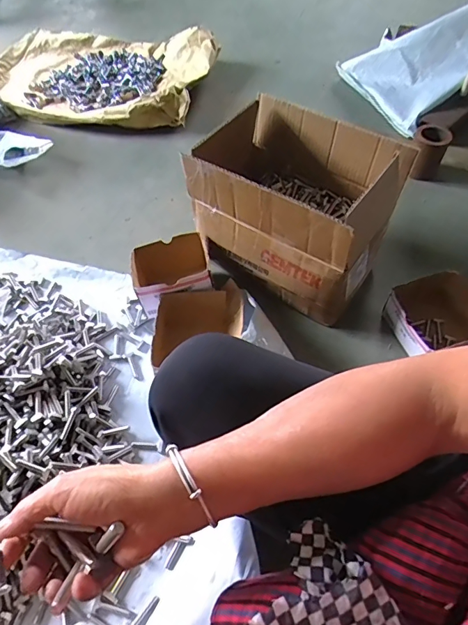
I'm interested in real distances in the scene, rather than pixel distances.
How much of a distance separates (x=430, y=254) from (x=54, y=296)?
2.748 ft

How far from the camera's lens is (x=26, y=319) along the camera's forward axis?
0.845 m

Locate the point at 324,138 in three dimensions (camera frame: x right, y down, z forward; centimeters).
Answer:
(16.5, -31.5, 74.9)

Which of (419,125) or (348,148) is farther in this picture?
(419,125)

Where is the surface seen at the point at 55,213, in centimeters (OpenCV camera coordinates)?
(-44.0, -24.5, 101.8)

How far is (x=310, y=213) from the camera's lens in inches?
24.25

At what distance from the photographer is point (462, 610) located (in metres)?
0.294

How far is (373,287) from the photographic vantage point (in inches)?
36.70

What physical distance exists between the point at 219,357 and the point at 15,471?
1.464 ft

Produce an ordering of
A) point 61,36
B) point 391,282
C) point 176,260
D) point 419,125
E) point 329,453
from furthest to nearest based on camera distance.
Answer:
point 61,36
point 419,125
point 391,282
point 176,260
point 329,453

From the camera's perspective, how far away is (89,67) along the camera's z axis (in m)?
1.349

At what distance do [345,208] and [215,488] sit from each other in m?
0.686

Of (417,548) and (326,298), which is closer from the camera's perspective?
(417,548)

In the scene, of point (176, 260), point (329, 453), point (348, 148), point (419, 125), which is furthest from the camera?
point (419, 125)

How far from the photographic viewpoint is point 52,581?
0.283 metres

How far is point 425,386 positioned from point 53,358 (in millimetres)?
631

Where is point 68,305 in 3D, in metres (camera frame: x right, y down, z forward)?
(-0.343, -0.014, 0.855)

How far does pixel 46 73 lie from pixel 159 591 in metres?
1.503

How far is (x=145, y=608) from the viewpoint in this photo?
0.579 m

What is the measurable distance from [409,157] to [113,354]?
2.122 feet

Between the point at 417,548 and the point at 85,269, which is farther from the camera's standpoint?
the point at 85,269

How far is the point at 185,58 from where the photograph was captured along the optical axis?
1262 millimetres

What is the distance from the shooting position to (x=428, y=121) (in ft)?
3.464
